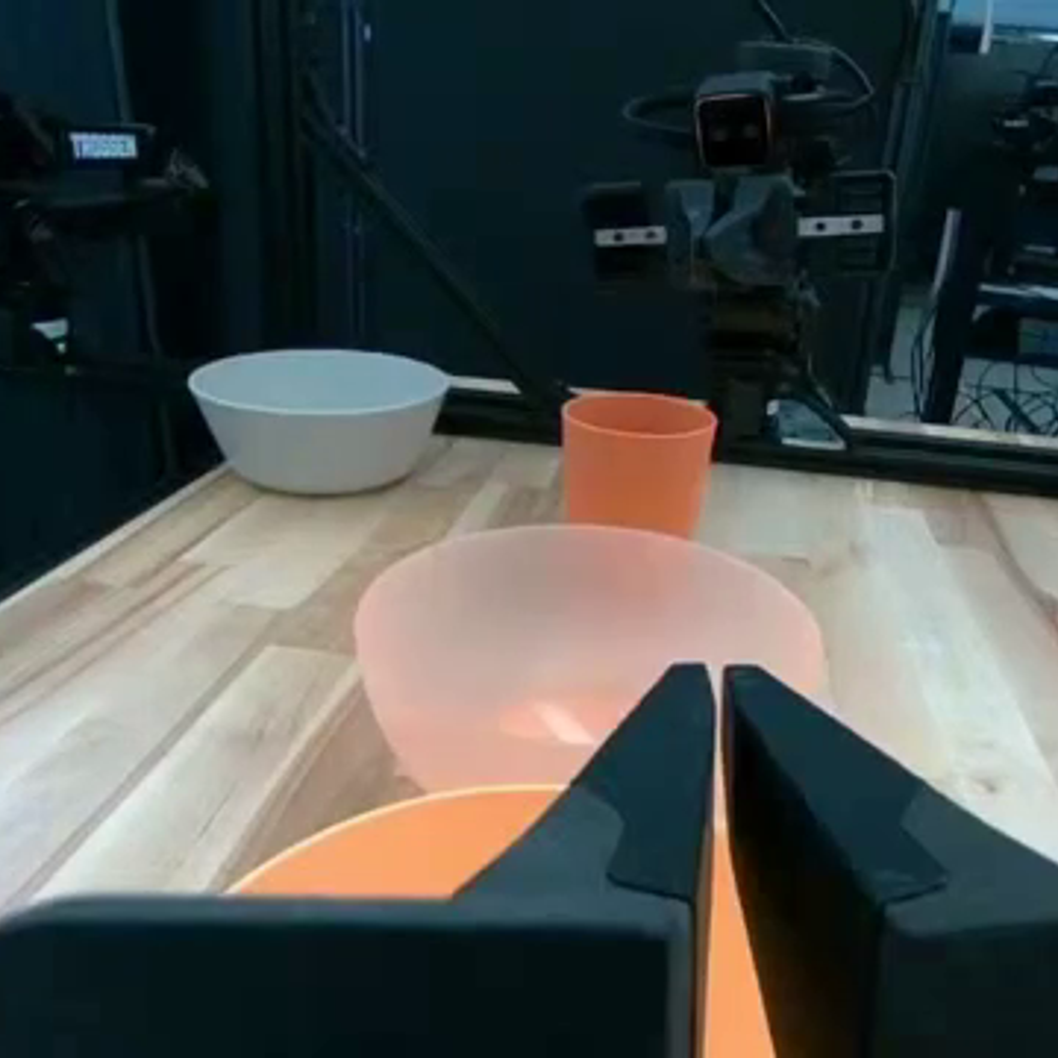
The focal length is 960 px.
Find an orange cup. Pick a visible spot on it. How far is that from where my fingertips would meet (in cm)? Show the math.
Where the fingertips would meet: at (715, 699), depth ≈ 10.9 cm
Orange cup: at (627, 483), depth ≈ 49.3 cm
Ahead = object depth − fingertip depth = 49.3 − 10.9 = 38.4 cm
Right of the fingertips ≈ -0.8 cm
Down from the fingertips ≈ -4.6 cm
Distance = √(ahead² + right² + down²) = √(38.4² + (-0.8)² + (-4.6)²) = 38.7 cm
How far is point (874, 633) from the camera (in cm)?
50.4
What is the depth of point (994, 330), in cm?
260.5
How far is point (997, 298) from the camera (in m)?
2.558
